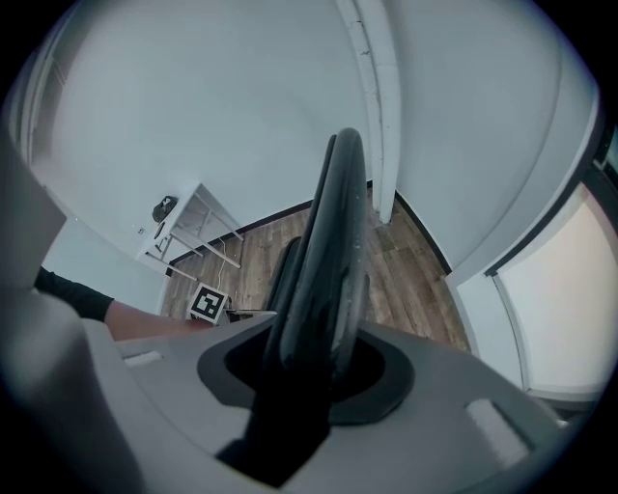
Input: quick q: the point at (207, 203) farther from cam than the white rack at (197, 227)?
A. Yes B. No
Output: A
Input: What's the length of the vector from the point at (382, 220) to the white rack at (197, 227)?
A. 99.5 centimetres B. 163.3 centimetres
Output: B
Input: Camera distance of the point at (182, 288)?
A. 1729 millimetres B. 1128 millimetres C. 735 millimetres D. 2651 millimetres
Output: A
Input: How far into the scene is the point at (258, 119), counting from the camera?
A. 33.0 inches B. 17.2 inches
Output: A
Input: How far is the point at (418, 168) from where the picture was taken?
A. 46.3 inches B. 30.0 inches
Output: B
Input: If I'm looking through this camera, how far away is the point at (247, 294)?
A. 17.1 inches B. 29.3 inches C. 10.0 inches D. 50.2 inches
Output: D
